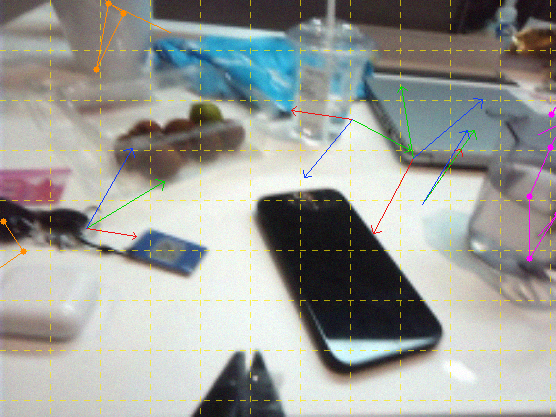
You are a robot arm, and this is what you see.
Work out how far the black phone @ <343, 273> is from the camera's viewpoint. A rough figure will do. about 28 centimetres
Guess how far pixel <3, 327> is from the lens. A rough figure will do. about 22 centimetres
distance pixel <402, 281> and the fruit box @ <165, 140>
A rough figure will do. about 21 centimetres
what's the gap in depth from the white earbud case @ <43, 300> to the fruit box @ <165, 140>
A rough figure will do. about 9 centimetres
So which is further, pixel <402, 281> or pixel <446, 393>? pixel <402, 281>
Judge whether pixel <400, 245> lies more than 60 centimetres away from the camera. no
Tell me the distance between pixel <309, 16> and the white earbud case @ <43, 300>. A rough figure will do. about 71 centimetres
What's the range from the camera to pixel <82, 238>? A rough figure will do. about 29 centimetres
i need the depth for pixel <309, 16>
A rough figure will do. about 76 centimetres
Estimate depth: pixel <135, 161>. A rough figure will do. about 32 centimetres
